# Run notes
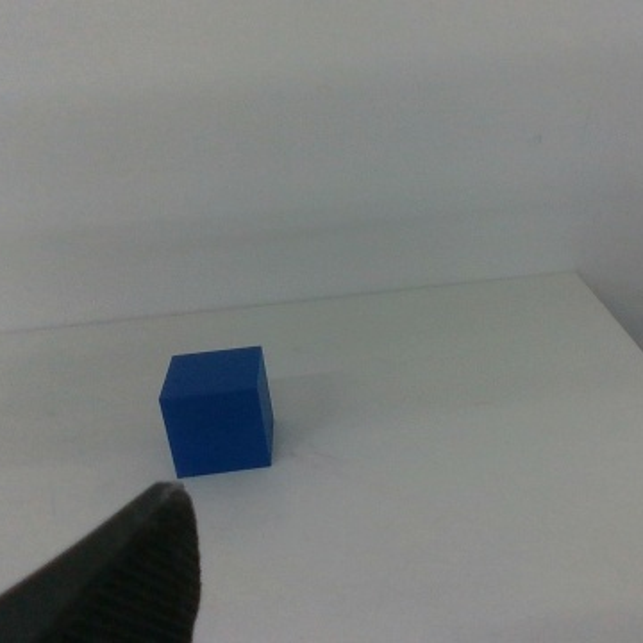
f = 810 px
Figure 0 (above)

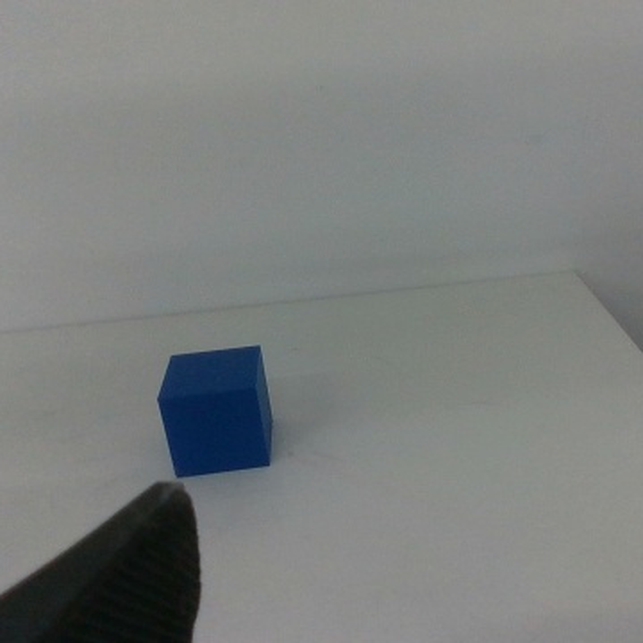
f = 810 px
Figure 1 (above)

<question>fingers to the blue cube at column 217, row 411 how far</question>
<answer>33.0 cm.</answer>
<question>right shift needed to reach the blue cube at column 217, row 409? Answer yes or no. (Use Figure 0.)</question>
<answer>No.</answer>
